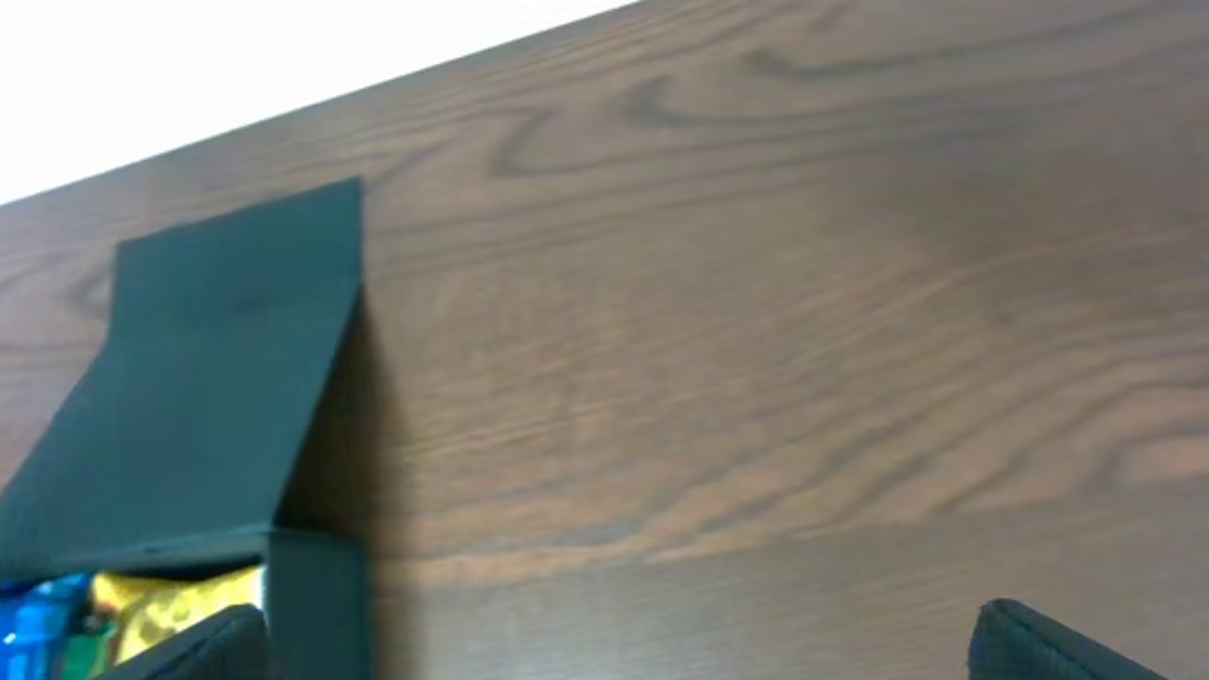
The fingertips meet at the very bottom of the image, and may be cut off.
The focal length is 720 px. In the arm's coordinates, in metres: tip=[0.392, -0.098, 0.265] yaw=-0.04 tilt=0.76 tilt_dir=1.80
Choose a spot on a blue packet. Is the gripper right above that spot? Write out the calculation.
Blue packet: pixel (25, 621)
Where the gripper would land: (750, 626)
Error right in the image ≈ -0.363 m
Error up in the image ≈ -0.001 m
Image right, in the arm's axes = (cos(yaw), sin(yaw)) = (cos(-0.04), sin(-0.04)) = (0.999, -0.040)
Image up, in the arm's axes = (-sin(yaw), cos(yaw)) = (0.040, 0.999)
Move = error right * image right + error up * image up = -0.363 * (0.999, -0.040) + (-0.001) * (0.040, 0.999) = (-0.363, 0.014) m
Goal = tip + move = (0.392, -0.098) + (-0.363, 0.014) = (0.029, -0.084) m
Distance to move = sqrt((-0.363)^2 + 0.014^2) = 0.363 m
Lined up (within 0.02 m)? 0.363 >= 0.02, so no
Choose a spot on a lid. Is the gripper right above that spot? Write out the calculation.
Lid: pixel (158, 468)
Where the gripper would land: (750, 626)
Error right in the image ≈ -0.305 m
Error up in the image ≈ 0.079 m
Image right, in the arm's axes = (cos(yaw), sin(yaw)) = (cos(-0.04), sin(-0.04)) = (0.999, -0.040)
Image up, in the arm's axes = (-sin(yaw), cos(yaw)) = (0.040, 0.999)
Move = error right * image right + error up * image up = -0.305 * (0.999, -0.040) + 0.079 * (0.040, 0.999) = (-0.302, 0.091) m
Goal = tip + move = (0.392, -0.098) + (-0.302, 0.091) = (0.090, -0.007) m
Distance to move = sqrt((-0.302)^2 + 0.091^2) = 0.315 m
Lined up (within 0.02 m)? 0.315 >= 0.02, so no
